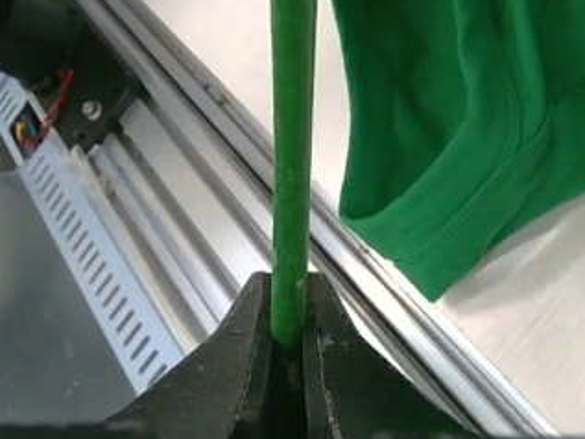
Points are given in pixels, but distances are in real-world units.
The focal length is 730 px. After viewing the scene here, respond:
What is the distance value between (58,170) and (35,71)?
73 millimetres

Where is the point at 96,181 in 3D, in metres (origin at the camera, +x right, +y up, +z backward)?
(-0.129, 0.025, -0.481)

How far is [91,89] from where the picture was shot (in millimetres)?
501

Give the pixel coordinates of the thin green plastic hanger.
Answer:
(296,15)

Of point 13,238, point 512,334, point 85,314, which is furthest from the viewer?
point 13,238

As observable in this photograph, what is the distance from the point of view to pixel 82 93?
19.91 inches

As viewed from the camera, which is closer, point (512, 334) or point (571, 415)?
point (571, 415)

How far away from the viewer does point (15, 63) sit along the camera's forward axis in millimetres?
499

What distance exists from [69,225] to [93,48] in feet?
0.418

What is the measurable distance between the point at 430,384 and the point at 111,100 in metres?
0.291

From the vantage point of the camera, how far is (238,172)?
0.411m

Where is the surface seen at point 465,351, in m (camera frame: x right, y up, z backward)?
(0.073, -0.055, -0.306)

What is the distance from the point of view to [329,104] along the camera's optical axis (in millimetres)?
384

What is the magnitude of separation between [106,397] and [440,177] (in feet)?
0.822

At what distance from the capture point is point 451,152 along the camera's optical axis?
27.6 cm

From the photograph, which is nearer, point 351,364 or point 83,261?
point 351,364

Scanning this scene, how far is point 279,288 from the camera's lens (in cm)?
11.4

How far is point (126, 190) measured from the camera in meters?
0.462
